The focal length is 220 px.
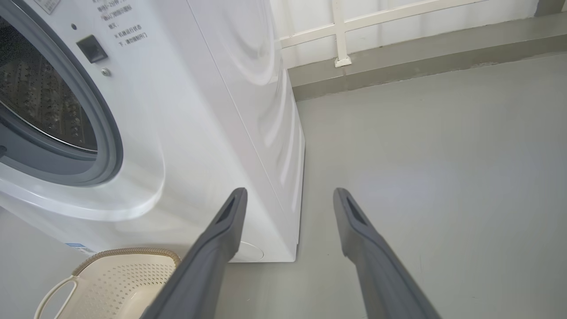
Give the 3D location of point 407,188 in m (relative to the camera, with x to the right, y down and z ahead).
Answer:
(0.287, 0.067, 0.506)

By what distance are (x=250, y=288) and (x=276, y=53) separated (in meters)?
0.505

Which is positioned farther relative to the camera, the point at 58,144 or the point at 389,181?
the point at 389,181

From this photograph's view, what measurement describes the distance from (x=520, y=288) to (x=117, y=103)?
61.9cm

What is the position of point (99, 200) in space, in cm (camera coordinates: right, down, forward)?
(-33.8, 7.5, 38.0)

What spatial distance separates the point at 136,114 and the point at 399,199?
518 mm

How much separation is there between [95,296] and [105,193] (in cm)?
27.4

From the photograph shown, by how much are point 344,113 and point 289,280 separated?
0.594m

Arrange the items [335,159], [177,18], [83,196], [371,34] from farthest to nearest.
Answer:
[371,34] > [335,159] > [83,196] > [177,18]

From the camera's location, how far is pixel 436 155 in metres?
0.546

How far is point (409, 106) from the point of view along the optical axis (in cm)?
71.8

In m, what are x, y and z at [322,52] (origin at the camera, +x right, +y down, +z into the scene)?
(0.167, -0.483, 0.968)

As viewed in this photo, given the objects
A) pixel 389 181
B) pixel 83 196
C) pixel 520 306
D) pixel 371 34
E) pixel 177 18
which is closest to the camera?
pixel 177 18

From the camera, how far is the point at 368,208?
500mm

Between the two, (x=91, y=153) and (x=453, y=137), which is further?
(x=453, y=137)

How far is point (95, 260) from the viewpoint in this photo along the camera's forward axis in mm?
443

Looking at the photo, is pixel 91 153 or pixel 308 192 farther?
pixel 308 192

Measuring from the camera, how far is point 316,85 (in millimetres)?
903

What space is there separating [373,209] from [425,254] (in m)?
0.130

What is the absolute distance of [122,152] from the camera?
292mm

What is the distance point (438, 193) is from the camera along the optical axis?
47.3cm

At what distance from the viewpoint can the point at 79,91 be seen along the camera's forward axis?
8.80 inches

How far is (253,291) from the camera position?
44.6 cm
